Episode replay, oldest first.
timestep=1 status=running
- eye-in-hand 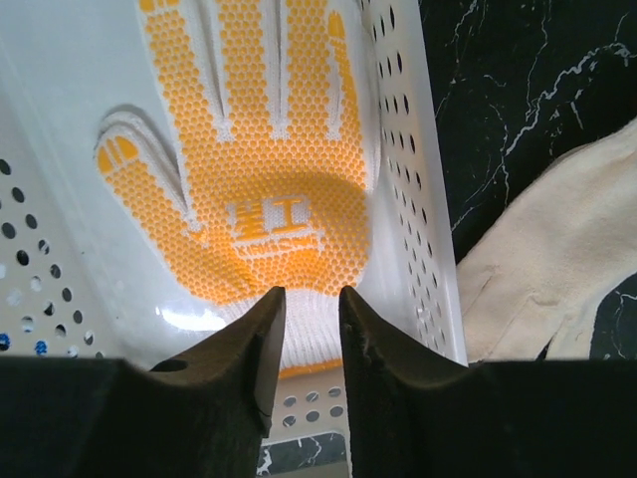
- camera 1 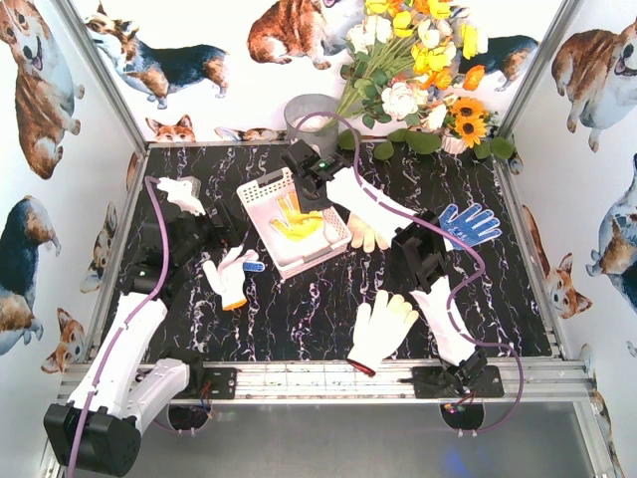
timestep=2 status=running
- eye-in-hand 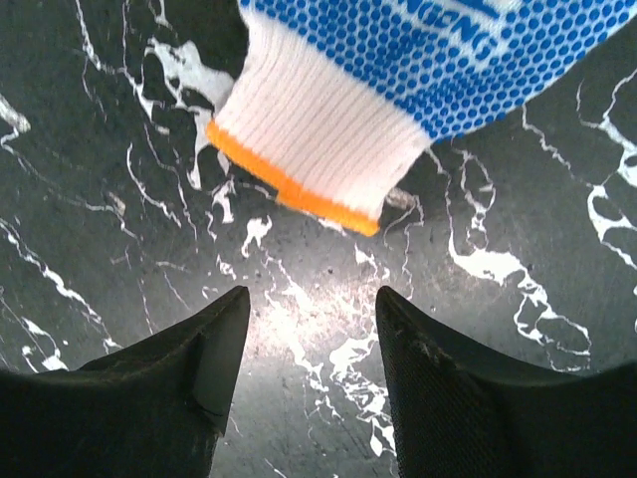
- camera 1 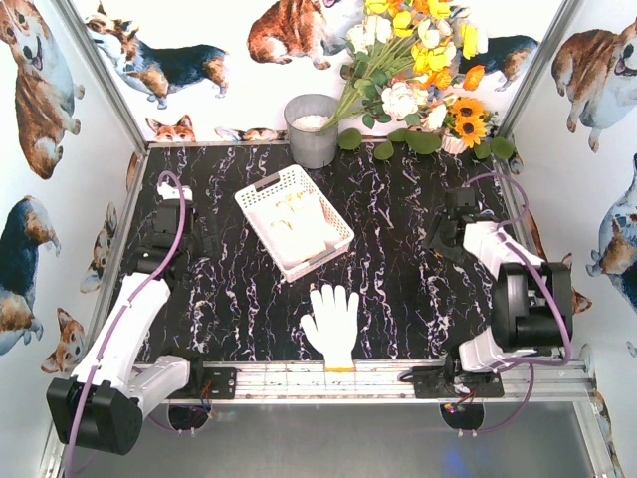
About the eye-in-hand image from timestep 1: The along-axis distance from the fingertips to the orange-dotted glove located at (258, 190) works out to 3 inches.
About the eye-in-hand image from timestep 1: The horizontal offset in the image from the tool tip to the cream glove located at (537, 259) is 5 inches to the right.
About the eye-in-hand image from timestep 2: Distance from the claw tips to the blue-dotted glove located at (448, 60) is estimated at 4 inches.
